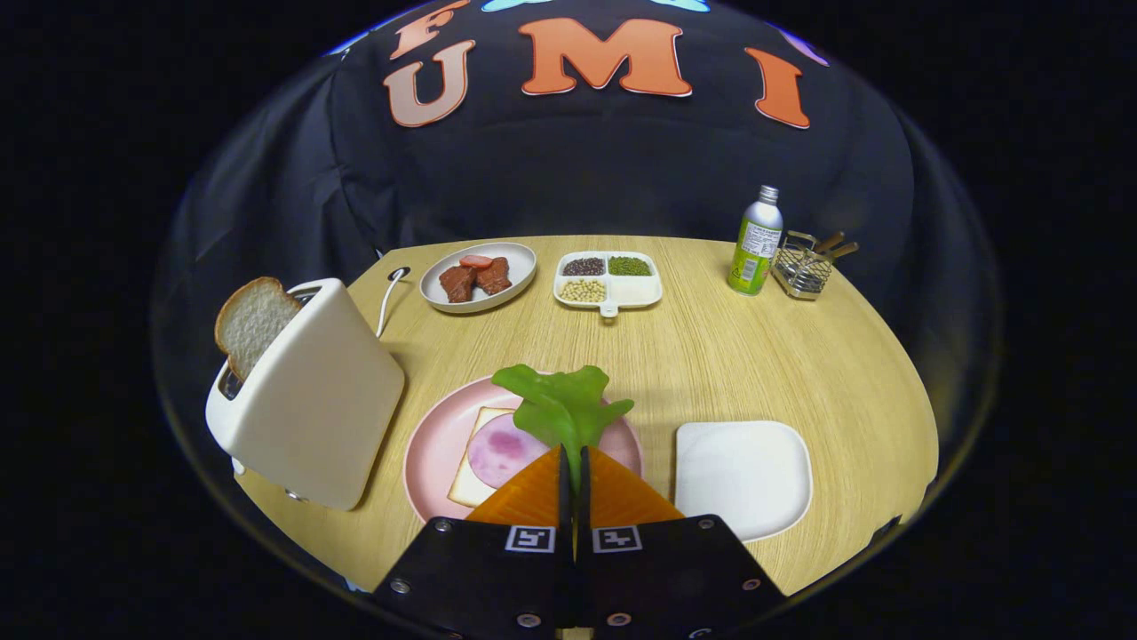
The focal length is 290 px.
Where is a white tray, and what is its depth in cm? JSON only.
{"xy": [633, 292], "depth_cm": 39.9}
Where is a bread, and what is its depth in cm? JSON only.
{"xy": [472, 490], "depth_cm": 18.1}
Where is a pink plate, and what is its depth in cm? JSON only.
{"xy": [440, 436], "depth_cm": 22.9}
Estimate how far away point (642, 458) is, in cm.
19.8
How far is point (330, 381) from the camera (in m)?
0.174
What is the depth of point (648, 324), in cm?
36.4
